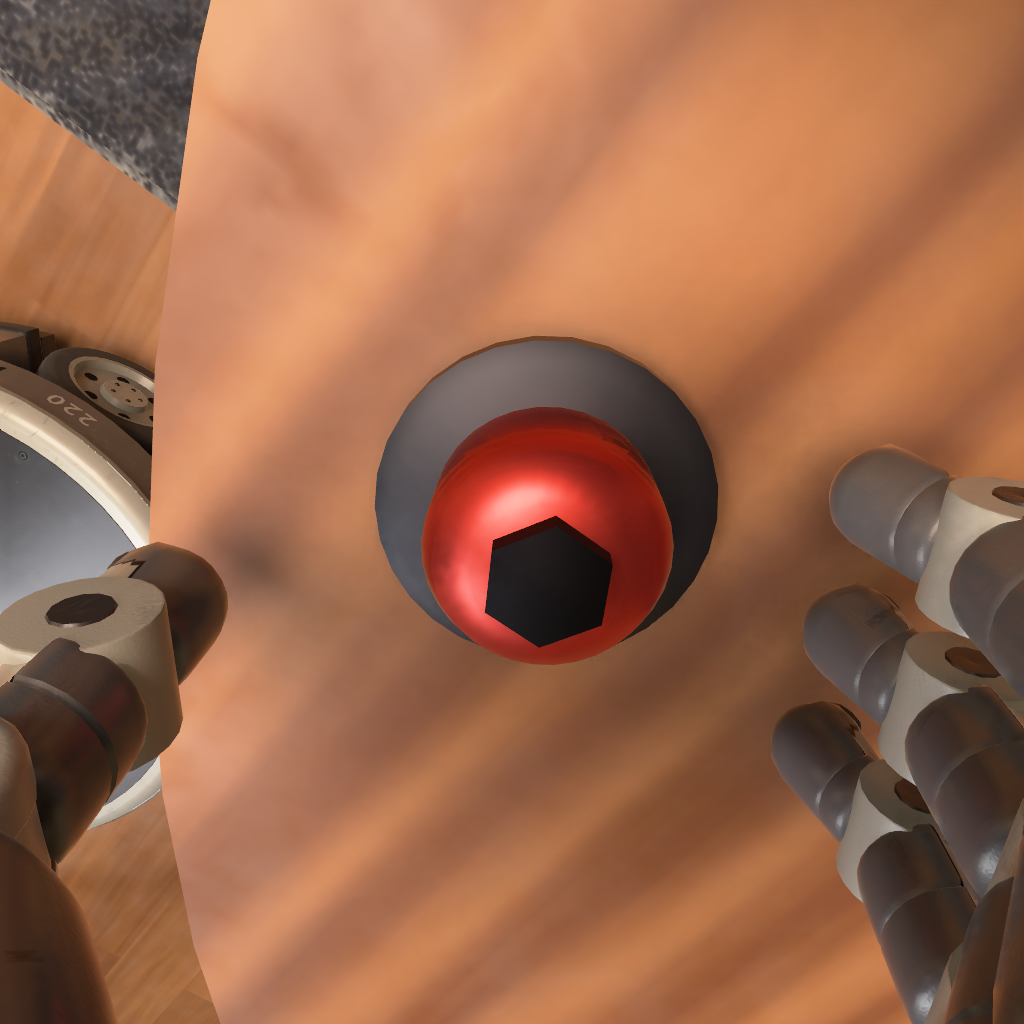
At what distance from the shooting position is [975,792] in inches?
4.21

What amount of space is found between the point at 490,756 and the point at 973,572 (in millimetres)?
138

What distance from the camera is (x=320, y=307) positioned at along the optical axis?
16.4 cm

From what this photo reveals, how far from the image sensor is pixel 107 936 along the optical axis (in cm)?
134.3

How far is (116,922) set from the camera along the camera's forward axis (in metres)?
1.33

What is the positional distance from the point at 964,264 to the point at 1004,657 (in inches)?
3.77

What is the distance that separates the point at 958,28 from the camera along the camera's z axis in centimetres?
14.1

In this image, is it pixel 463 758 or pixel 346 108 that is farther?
pixel 463 758

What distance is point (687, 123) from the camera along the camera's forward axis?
0.486 feet

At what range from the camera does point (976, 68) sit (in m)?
0.14

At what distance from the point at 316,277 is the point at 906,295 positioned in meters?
0.13

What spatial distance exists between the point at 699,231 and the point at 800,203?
2.1cm

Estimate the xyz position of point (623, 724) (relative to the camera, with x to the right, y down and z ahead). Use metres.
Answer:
(0.031, 0.058, 0.205)

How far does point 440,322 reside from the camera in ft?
0.54

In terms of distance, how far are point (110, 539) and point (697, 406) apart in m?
0.72

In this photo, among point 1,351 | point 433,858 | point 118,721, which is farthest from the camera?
point 1,351

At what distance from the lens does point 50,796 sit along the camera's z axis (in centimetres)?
9.9

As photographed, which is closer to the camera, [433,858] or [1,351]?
[433,858]

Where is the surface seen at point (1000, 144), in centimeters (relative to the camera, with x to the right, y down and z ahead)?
(9.7, -7.3, 14.8)

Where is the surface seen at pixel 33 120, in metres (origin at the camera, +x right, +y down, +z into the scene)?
(-0.535, -0.438, 0.837)

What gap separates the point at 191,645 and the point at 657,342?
0.11m

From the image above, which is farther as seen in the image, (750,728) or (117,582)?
(750,728)

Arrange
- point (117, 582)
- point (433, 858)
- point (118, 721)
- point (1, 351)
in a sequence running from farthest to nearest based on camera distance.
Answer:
point (1, 351) > point (433, 858) > point (117, 582) > point (118, 721)
